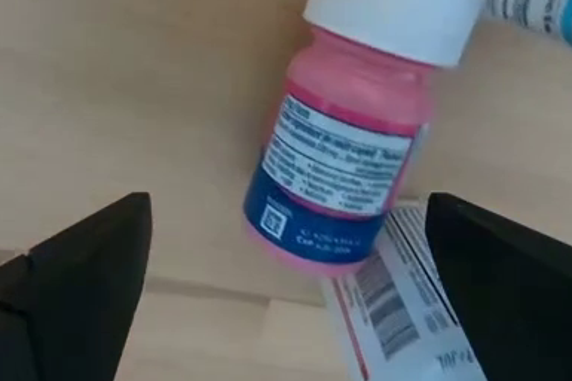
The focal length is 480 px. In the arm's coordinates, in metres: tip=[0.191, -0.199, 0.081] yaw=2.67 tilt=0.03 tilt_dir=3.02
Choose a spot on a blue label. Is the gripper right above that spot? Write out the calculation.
Blue label: at (333, 241)
Going straight down, the gripper lands at: (290, 189)
Offset right in the picture ≈ 0.011 m
Offset up in the picture ≈ -0.012 m
Picture right, in the arm's axes = (cos(yaw), sin(yaw)) = (cos(2.67), sin(2.67)) = (-0.891, 0.454)
Picture up, in the arm's axes = (-sin(yaw), cos(yaw)) = (-0.454, -0.891)
Move = offset right × picture right + offset up × picture up = 0.011 × (-0.891, 0.454) + (-0.012) × (-0.454, -0.891) = (-0.004, 0.016) m
New position = tip + move = (0.191, -0.199) + (-0.004, 0.016) = (0.187, -0.183) m
Length of the move = √((-0.004)² + 0.016²) = 0.016 m
Lined up (within 0.02 m)? 0.016 < 0.02, so yes
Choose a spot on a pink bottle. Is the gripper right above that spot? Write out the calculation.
Pink bottle: at (392, 14)
Going straight down, the gripper lands at: (290, 189)
Offset right in the picture ≈ 0.021 m
Offset up in the picture ≈ 0.042 m
Picture right, in the arm's axes = (cos(yaw), sin(yaw)) = (cos(2.67), sin(2.67)) = (-0.891, 0.454)
Picture up, in the arm's axes = (-sin(yaw), cos(yaw)) = (-0.454, -0.891)
Move = offset right × picture right + offset up × picture up = 0.021 × (-0.891, 0.454) + 0.042 × (-0.454, -0.891) = (-0.038, -0.028) m
New position = tip + move = (0.191, -0.199) + (-0.038, -0.028) = (0.153, -0.227) m
Length of the move = √((-0.038)² + (-0.028)²) = 0.047 m
Lined up (within 0.02 m)? 0.047 ≥ 0.02, so no
